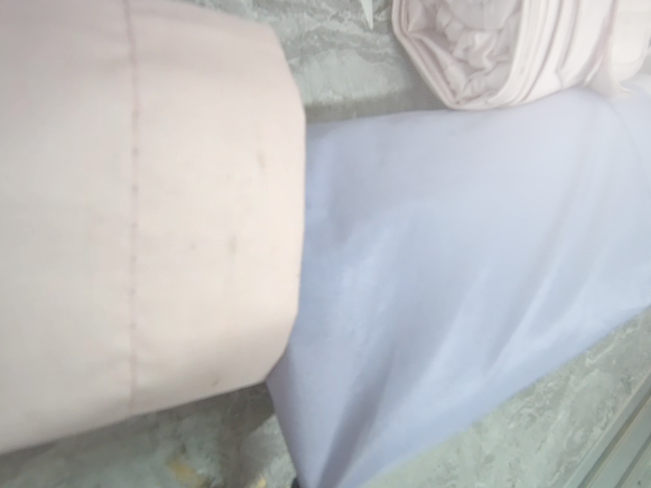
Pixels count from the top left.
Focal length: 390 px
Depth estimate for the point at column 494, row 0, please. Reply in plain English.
The distance between the camera and the point at column 494, row 0 comes out to 9.9 centimeters.
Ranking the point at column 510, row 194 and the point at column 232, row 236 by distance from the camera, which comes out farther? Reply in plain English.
Given the point at column 510, row 194 and the point at column 232, row 236, the farther one from the lens is the point at column 510, row 194.
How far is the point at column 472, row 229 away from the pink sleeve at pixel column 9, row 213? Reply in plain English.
Measured in 3D, the distance from the point at column 472, row 229 to the pink sleeve at pixel column 9, row 213 is 8.6 centimeters.
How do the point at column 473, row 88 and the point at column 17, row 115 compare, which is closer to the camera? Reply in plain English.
Between the point at column 17, row 115 and the point at column 473, row 88, the nearer to the camera turns out to be the point at column 17, row 115.
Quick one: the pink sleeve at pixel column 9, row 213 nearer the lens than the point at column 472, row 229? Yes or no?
Yes
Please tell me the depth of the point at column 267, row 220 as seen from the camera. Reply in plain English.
The estimated depth of the point at column 267, row 220 from the camera is 6.6 centimeters.
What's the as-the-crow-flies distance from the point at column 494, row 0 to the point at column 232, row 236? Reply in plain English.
The estimated distance from the point at column 232, row 236 to the point at column 494, row 0 is 8.6 centimeters.
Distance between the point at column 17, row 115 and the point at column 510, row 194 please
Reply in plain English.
In the real scene, the point at column 17, row 115 and the point at column 510, row 194 are separated by 10.0 centimeters, point to point.
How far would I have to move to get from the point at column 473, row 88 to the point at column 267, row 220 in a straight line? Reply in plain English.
The distance from the point at column 473, row 88 to the point at column 267, row 220 is 7.6 centimeters.
